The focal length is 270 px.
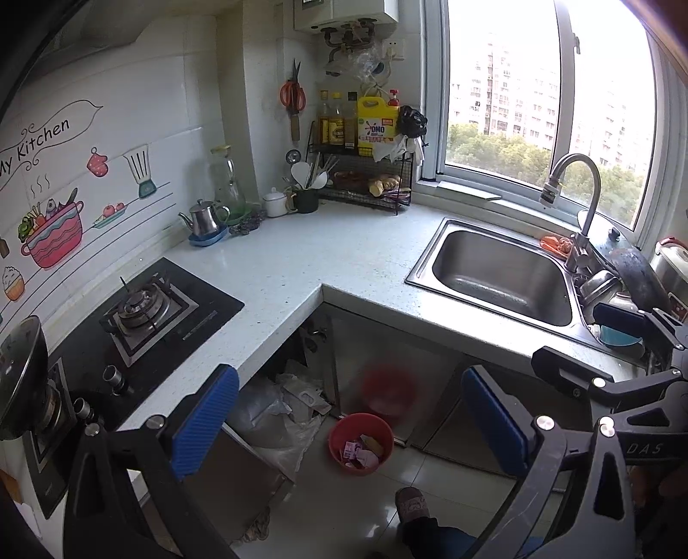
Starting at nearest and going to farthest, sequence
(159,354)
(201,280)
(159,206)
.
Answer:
(159,354) → (201,280) → (159,206)

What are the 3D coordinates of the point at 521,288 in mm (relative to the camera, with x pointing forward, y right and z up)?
(757, 590, 0)

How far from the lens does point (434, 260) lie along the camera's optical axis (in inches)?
24.46

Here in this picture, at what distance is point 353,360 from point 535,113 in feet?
3.36

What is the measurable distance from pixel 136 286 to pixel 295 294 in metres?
0.47

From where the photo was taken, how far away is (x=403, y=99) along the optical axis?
695 millimetres

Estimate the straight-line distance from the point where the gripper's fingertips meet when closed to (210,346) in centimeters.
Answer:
38.9

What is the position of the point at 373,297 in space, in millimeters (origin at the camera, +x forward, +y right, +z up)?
(516, 51, -18)

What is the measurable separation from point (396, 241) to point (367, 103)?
484mm

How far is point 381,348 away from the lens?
0.60 meters

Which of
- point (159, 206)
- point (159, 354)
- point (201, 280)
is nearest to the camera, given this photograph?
point (159, 354)

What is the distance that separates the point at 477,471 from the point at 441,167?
1.26 meters

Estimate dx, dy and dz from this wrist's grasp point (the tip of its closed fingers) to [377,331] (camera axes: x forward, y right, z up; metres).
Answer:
(0.434, 0.065, -0.060)

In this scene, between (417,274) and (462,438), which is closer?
(417,274)

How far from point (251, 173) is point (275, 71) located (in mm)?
377

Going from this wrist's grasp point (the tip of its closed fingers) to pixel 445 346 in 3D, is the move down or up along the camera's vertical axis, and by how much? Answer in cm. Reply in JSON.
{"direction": "down", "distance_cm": 8.2}

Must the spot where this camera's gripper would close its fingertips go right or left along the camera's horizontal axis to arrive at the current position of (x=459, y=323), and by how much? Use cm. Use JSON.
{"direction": "right", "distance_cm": 20.6}

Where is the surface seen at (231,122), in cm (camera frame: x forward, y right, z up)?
(69.4, -39.4, 55.9)

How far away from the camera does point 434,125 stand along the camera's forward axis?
2.495ft

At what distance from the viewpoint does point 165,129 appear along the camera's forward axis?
54.5 cm

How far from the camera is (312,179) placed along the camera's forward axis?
0.84m

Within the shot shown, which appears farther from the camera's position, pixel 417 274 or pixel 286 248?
pixel 286 248

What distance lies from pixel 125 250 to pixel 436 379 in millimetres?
940

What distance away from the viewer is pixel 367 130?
750 millimetres

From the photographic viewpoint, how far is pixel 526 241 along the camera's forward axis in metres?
0.71

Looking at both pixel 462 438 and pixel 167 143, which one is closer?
pixel 167 143

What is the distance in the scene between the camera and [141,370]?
1.175ft
